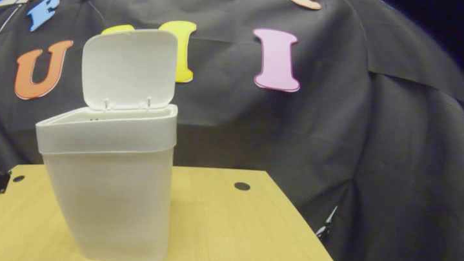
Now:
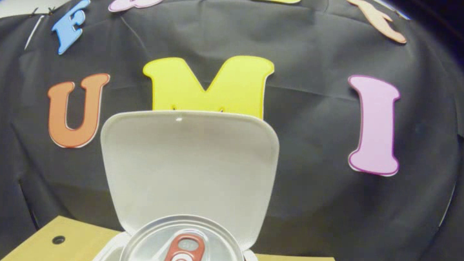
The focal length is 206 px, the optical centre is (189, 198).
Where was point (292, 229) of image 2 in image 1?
[222, 142]
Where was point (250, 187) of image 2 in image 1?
[165, 62]
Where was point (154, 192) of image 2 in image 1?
[110, 73]
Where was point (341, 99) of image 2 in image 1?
[247, 44]
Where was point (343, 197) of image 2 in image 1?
[257, 111]
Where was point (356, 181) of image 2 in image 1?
[265, 97]
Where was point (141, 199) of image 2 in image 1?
[102, 79]
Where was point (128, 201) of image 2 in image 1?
[93, 82]
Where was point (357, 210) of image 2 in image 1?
[273, 122]
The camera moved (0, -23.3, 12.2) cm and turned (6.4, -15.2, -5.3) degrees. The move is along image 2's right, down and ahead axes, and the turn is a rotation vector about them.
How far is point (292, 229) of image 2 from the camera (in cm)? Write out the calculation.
Match in image 1: (222, 142)
Lens distortion: too large to triangulate
Depth ≈ 52.8 cm
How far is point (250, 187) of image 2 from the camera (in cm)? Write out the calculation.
Match in image 1: (165, 62)
Lens distortion: too large to triangulate
Depth ≈ 20.3 cm
